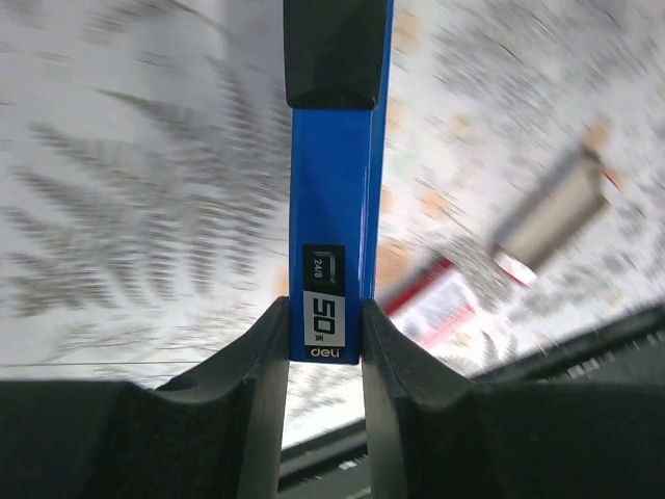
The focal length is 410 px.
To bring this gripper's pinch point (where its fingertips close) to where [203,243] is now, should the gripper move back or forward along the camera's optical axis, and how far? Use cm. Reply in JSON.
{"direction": "forward", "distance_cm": 4.3}

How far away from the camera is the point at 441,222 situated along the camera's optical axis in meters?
0.225

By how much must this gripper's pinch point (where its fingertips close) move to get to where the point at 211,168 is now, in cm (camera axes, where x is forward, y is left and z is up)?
(3.0, 5.1, 5.7)

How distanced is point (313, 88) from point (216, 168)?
83 mm

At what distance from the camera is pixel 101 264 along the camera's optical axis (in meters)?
0.183

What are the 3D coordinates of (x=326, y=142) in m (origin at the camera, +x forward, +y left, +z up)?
(0.117, 0.002, 0.032)

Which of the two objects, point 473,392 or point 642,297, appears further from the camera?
point 642,297

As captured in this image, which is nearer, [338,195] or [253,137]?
[338,195]

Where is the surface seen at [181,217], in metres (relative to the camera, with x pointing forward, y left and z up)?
(0.184, 0.070, 0.017)

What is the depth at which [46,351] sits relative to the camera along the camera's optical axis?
0.636 feet

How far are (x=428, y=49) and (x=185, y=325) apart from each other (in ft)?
0.587

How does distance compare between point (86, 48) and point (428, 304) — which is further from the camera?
point (428, 304)

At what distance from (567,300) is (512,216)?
0.095m

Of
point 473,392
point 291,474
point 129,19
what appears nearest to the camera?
point 473,392

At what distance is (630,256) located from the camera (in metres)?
0.283

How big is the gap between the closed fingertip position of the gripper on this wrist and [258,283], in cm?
7.1

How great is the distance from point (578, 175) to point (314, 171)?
193 mm

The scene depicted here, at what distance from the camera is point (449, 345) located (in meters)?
0.270

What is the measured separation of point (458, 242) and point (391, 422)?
0.187 metres

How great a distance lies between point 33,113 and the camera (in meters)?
0.152

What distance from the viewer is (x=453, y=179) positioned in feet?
0.707

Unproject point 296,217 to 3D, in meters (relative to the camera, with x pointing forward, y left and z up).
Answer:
(0.122, 0.012, 0.011)

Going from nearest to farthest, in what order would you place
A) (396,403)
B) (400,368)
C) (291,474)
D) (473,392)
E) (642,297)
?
(473,392), (396,403), (400,368), (291,474), (642,297)

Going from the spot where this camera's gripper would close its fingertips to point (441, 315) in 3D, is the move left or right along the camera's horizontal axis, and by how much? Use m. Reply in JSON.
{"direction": "right", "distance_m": 0.065}

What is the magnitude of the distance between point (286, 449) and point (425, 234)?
17.1 centimetres

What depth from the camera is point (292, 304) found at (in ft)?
0.419

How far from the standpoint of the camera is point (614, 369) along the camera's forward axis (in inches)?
13.25
